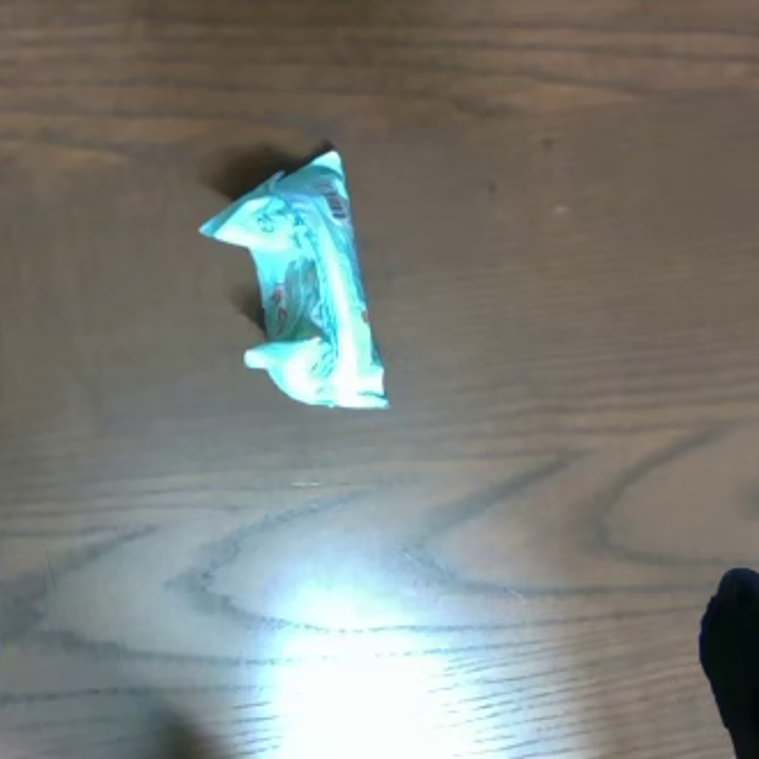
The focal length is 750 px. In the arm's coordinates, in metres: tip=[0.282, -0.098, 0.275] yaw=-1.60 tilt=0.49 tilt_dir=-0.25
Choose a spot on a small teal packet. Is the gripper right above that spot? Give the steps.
Small teal packet: pixel (288, 219)
Spot straight below the gripper: (274, 427)
Error right in the image ≈ 0.005 m
Error up in the image ≈ 0.102 m
Image right, in the arm's axes = (cos(yaw), sin(yaw)) = (cos(-1.60), sin(-1.60)) = (-0.029, -1.000)
Image up, in the arm's axes = (-sin(yaw), cos(yaw)) = (1.000, -0.029)
Move = error right × image right + error up × image up = 0.005 × (-0.029, -1.000) + 0.102 × (1.000, -0.029) = (0.102, -0.008) m
Goal = tip + move = (0.282, -0.098) + (0.102, -0.008) = (0.384, -0.106) m
Distance to move = √(0.102² + (-0.008)²) = 0.102 m
Lined up (within 0.02 m)? 0.102 ≥ 0.02, so no
